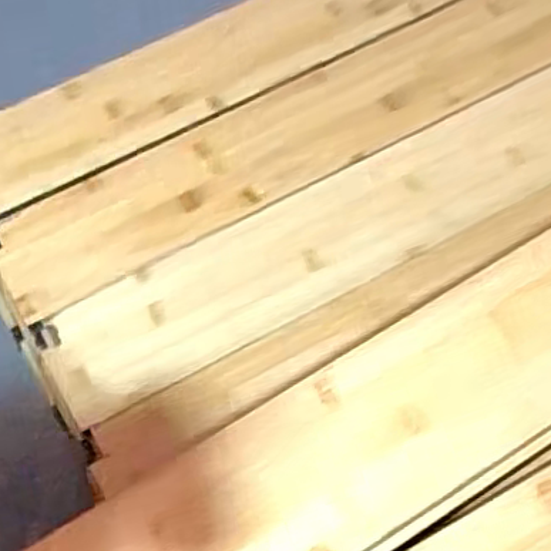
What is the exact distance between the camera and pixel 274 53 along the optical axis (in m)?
0.915

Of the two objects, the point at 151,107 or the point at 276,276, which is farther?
the point at 151,107

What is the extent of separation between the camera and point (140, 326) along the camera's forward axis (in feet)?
2.426

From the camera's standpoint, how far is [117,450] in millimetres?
683

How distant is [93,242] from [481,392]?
40.6 centimetres

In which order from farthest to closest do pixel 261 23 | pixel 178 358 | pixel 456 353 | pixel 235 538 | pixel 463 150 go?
pixel 261 23
pixel 463 150
pixel 178 358
pixel 456 353
pixel 235 538

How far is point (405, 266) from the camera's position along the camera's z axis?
771mm

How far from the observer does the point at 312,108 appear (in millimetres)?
873

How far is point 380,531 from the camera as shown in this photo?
0.504 m

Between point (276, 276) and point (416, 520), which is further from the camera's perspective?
point (276, 276)

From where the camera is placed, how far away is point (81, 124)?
87.7 cm

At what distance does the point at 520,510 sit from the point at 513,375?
92 millimetres

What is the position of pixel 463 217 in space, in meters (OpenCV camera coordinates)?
(0.173, -0.052, 0.798)

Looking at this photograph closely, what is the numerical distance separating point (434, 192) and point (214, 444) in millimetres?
389

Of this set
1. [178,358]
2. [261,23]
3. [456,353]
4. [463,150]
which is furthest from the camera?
[261,23]

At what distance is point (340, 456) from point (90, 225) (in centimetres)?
38.9

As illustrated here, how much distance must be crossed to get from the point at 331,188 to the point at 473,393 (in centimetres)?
31.9

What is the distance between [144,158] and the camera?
85.4cm

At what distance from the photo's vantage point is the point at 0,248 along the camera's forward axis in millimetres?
803

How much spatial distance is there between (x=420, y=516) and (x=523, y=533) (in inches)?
2.41

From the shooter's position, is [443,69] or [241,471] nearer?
[241,471]

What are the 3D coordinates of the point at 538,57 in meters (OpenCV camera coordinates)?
(0.267, -0.218, 0.904)

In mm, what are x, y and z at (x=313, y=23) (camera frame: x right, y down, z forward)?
(40, -260, 933)
